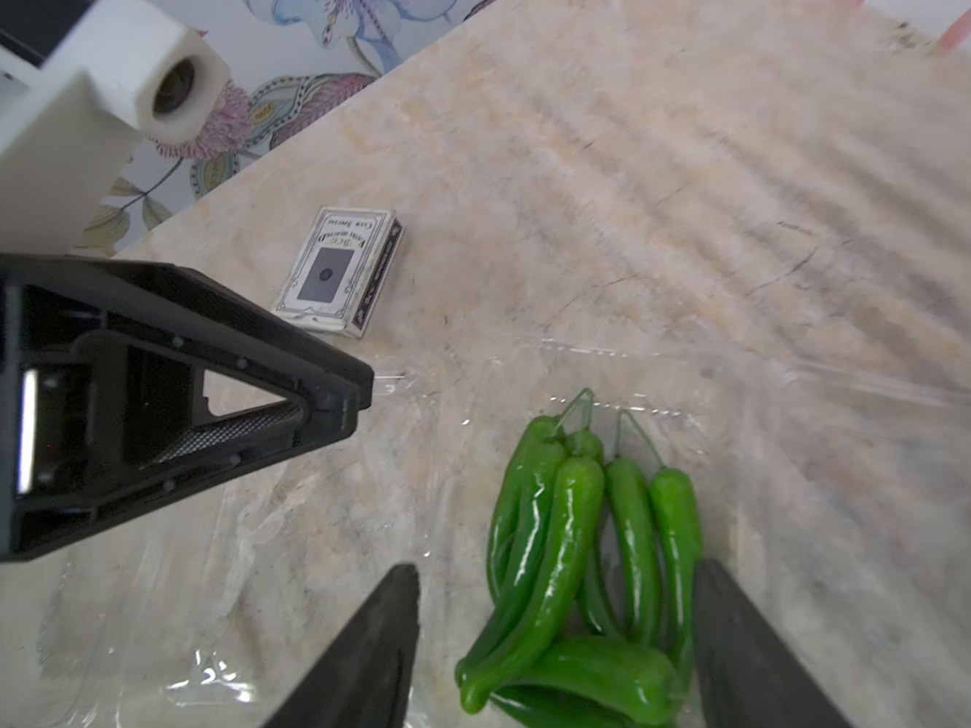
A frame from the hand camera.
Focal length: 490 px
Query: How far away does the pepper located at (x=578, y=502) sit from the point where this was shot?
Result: 20.8cm
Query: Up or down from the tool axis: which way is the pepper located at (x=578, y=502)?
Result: down
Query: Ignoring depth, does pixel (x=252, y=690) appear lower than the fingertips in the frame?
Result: yes
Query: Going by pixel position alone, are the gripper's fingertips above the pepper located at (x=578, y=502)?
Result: no
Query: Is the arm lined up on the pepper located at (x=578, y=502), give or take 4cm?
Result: no
